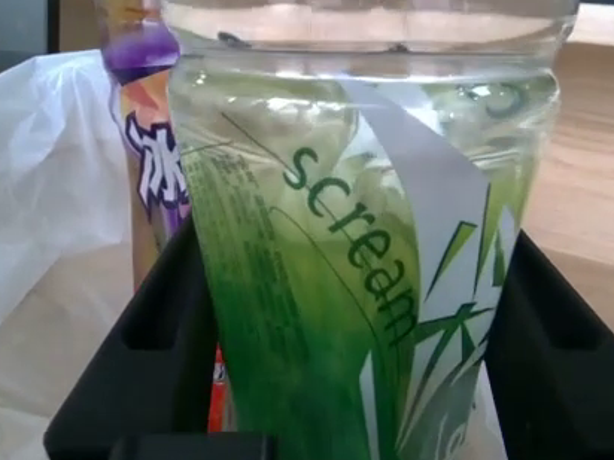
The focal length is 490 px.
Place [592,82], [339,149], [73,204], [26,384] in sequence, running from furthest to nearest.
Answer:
1. [592,82]
2. [73,204]
3. [26,384]
4. [339,149]

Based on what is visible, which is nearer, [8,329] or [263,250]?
[263,250]

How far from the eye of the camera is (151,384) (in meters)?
0.075

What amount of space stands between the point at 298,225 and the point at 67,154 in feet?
0.620

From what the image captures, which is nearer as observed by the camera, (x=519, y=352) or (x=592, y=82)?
(x=519, y=352)

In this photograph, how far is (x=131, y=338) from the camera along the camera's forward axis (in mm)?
85

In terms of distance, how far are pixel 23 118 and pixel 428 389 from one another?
20.1cm

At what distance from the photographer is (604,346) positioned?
0.081 m

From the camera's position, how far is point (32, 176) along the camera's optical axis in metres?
0.220

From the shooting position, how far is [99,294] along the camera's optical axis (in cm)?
25.3

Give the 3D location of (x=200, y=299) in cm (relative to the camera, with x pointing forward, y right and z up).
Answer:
(9.4, -2.0, -1.3)

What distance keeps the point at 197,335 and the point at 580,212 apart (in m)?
0.375

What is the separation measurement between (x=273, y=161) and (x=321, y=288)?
0.022 meters

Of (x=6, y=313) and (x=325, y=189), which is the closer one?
(x=325, y=189)

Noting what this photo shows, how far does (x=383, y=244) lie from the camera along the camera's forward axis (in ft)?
0.245

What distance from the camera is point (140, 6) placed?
13.6 centimetres

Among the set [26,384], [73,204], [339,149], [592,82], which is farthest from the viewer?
[592,82]

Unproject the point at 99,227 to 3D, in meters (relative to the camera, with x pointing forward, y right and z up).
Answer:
(0.258, -0.110, 0.002)

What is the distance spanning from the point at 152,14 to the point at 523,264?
4.56 inches

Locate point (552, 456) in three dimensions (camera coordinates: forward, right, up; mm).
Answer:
(74, 37, -34)

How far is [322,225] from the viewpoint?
7.5 centimetres

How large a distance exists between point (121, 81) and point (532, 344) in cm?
13.0

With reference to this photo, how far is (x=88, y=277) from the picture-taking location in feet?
0.835
